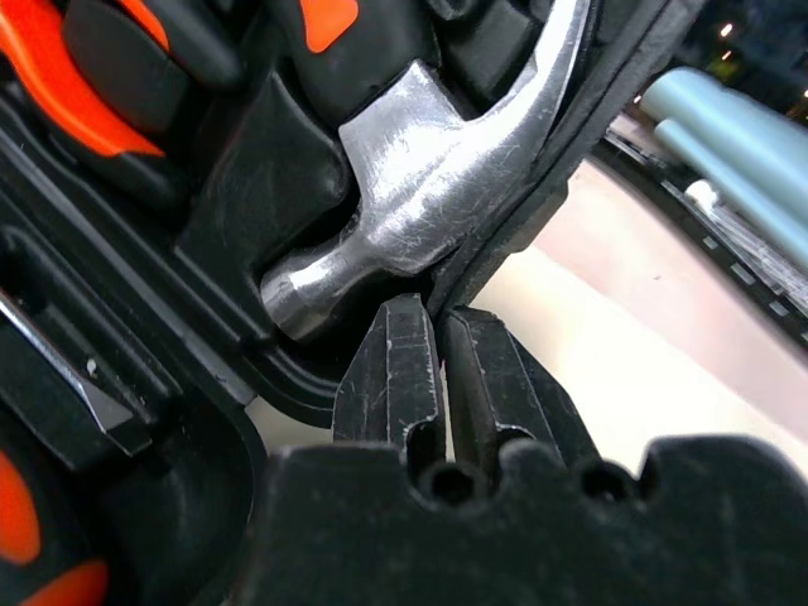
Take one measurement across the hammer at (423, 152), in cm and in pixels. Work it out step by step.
Physical size ≈ 3.4 cm
Opposite edges: (376, 99), (481, 216)
Size in pixels = √((481 - 376)² + (216 - 99)²) = 157 px
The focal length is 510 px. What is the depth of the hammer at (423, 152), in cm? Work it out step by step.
Depth = focal length × physical size / size in pixels = 510 × 3.4 / 157 = 11.0 cm
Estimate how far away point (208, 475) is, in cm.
11.8
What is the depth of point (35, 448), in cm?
10.4
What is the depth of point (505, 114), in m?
0.097
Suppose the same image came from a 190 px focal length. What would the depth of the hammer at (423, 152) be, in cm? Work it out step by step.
Depth = focal length × physical size / size in pixels = 190 × 3.4 / 157 = 4.1 cm
